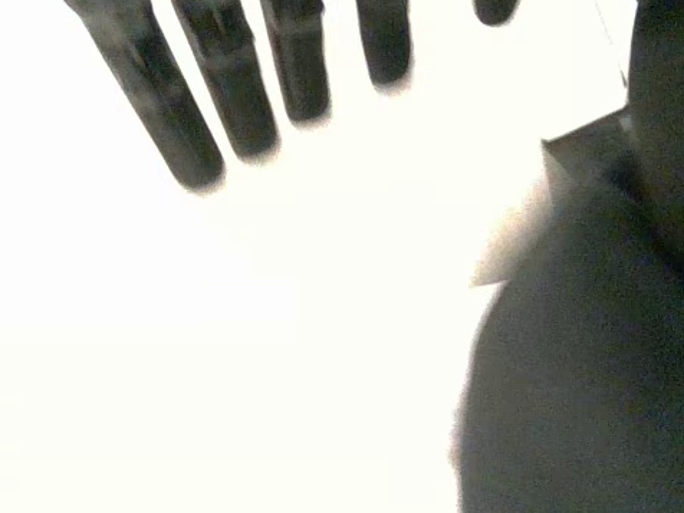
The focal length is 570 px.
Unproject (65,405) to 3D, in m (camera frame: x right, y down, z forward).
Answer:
(-0.298, 0.162, 0.633)

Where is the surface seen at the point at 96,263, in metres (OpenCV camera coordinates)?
(-0.288, 0.008, 0.691)

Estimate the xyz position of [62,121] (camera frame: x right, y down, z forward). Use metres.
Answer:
(-0.334, -0.163, 0.703)

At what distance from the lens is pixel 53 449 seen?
24.25 inches

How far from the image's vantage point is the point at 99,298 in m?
0.684

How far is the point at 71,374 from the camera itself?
2.112 ft

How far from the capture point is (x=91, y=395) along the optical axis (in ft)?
2.143

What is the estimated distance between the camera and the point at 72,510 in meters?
0.613

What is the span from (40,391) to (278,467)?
283 mm

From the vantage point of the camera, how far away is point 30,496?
59.2cm

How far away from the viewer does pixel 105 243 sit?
2.311 ft

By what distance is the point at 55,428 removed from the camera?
2.035 ft

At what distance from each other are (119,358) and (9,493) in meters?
0.167

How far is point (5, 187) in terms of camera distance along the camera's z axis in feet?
2.115
